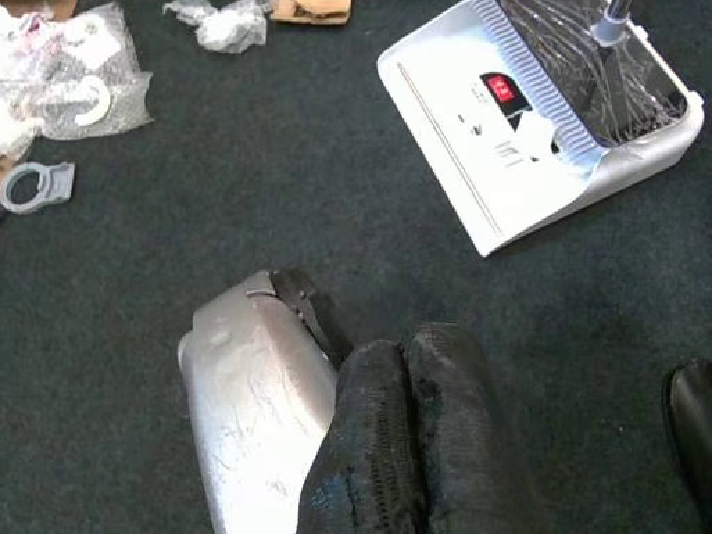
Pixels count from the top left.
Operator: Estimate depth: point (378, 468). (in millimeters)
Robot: 62 mm, roughly.
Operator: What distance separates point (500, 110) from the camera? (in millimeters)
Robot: Looks like 581 mm.
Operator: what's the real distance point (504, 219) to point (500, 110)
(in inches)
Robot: roughly 4.8 in
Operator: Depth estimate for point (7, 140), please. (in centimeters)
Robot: Maybe 65.8 cm.
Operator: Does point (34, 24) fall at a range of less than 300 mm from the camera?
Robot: no
